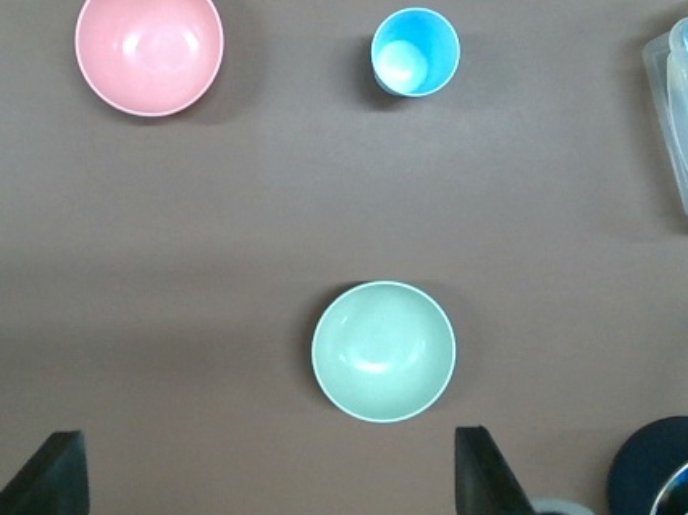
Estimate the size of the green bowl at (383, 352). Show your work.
Physical size ≈ 13.6 cm
Opposite edges: (312, 351), (454, 351)
Size in pixels = 454 − 312 = 142 px
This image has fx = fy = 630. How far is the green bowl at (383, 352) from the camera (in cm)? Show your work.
Distance from the camera = focal length × physical size ÷ size in pixels = 630 × 13.6 ÷ 142 = 60.3 cm
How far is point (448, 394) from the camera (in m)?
0.637
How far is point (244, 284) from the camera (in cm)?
62.7
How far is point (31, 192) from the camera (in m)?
0.619
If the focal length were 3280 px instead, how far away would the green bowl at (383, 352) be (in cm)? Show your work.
Distance from the camera = focal length × physical size ÷ size in pixels = 3280 × 13.6 ÷ 142 = 314.1 cm
